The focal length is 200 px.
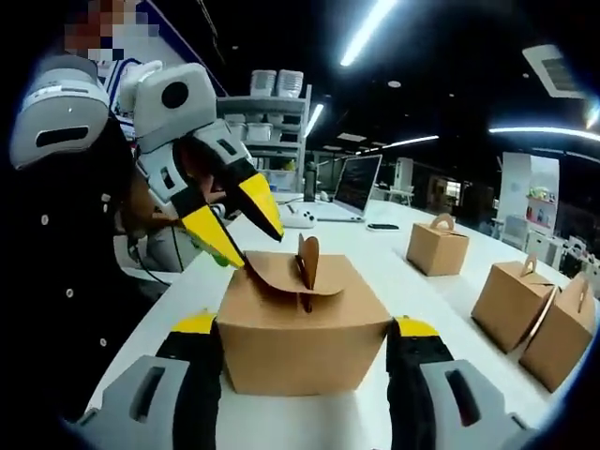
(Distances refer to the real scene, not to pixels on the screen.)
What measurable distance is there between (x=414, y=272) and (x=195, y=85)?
1.390ft

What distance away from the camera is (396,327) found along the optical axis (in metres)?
0.088

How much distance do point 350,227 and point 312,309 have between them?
0.566 metres

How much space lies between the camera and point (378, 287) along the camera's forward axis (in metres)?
0.283

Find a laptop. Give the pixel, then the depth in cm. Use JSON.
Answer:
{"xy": [351, 182], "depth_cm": 87.0}

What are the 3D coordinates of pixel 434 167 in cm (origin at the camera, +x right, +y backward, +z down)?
(377.6, -464.0, -171.1)

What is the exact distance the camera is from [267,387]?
0.099 m

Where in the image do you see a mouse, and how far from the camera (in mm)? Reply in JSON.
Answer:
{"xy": [300, 217], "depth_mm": 567}

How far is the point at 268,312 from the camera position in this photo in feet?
0.315

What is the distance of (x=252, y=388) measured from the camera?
99 mm

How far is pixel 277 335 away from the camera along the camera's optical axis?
0.283 feet

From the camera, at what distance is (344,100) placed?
3.524m

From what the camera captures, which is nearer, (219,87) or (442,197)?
(219,87)

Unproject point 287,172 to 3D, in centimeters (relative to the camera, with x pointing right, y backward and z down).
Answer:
(-19.4, -228.6, -63.5)

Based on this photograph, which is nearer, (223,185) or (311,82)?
(223,185)

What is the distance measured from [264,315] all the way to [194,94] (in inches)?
6.50

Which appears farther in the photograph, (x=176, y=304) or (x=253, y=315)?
(x=176, y=304)

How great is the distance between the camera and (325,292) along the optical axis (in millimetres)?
111

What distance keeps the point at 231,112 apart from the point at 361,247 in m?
2.863

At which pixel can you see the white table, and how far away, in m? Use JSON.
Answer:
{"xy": [427, 314], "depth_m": 0.209}

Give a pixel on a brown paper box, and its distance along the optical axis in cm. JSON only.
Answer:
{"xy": [303, 352], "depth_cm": 9.1}
